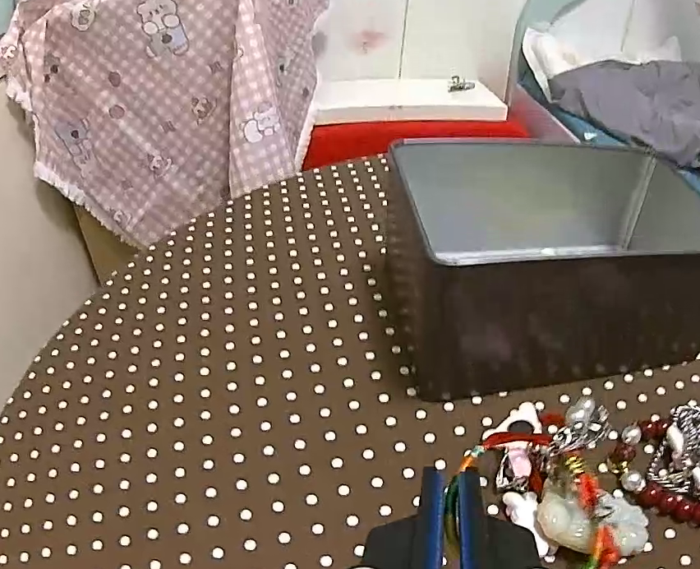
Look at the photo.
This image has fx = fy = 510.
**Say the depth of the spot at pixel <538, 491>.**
around 6.0 in

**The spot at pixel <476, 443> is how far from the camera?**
around 7.0 in

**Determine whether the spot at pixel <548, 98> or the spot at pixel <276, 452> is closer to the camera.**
the spot at pixel <276, 452>

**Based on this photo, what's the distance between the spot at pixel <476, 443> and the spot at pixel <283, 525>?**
around 3.0 in

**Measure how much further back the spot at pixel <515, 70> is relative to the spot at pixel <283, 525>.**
around 55.1 in

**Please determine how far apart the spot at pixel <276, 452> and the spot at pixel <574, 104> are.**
around 53.7 in

